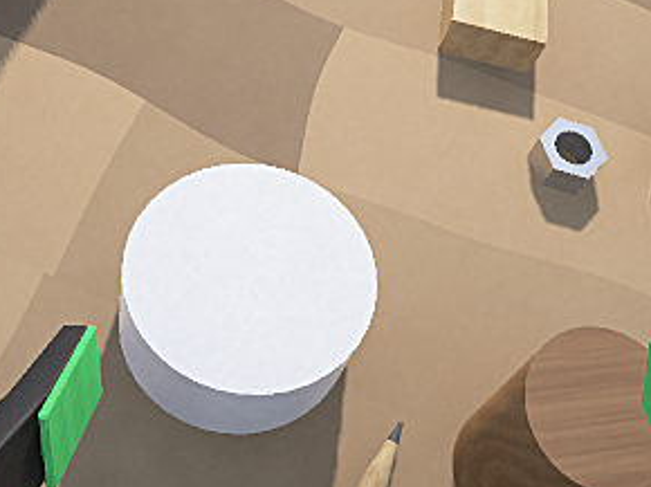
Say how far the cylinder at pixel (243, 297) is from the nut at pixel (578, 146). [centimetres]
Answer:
12.8 cm
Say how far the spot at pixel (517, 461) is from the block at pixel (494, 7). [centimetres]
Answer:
15.3 cm
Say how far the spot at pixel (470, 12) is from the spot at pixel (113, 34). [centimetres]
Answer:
10.8 cm
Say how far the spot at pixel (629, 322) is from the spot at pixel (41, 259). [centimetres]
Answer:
16.3 cm
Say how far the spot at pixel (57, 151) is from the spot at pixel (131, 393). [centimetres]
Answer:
7.1 cm
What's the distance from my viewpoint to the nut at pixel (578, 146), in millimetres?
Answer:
310 mm
